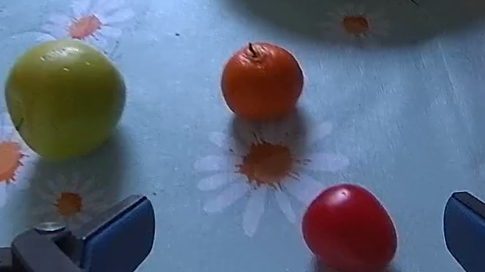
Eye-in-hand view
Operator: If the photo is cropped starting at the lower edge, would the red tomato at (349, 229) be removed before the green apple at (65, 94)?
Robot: Yes.
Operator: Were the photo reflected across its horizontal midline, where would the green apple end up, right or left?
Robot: Left.
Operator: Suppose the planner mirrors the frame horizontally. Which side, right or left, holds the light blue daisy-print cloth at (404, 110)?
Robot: Left.
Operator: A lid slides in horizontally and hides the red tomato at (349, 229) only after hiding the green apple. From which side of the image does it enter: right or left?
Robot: Left.
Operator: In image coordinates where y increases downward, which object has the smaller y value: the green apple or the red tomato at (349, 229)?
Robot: The green apple.
